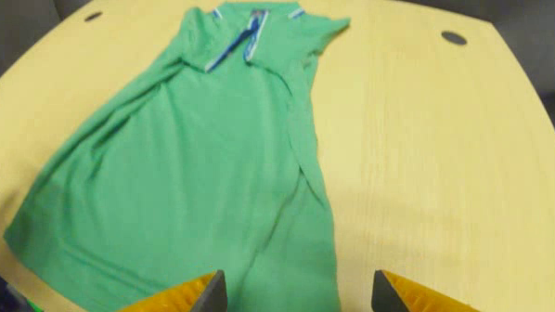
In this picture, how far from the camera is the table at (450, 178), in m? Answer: ~0.272 m
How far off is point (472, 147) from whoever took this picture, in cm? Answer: ~29.5 cm
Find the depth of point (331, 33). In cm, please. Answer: ~43.9 cm
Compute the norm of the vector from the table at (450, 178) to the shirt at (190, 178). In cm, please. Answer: ~26.4 cm
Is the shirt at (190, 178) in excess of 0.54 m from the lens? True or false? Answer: False
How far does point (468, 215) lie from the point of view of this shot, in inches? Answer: ~9.6 in
